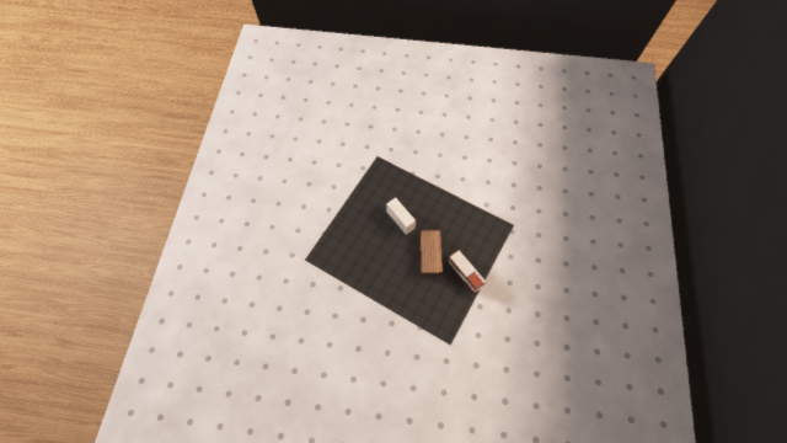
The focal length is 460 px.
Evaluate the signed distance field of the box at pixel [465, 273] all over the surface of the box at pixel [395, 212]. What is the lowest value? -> About 0.083 m
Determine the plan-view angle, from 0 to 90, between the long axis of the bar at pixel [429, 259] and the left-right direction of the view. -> About 90 degrees
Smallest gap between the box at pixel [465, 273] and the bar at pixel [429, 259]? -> About 0.013 m
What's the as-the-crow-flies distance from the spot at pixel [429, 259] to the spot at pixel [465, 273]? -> About 0.063 m
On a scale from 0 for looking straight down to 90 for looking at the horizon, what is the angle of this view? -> About 24 degrees
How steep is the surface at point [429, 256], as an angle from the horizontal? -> About 0 degrees
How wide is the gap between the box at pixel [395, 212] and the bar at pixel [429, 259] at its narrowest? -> About 0.016 m
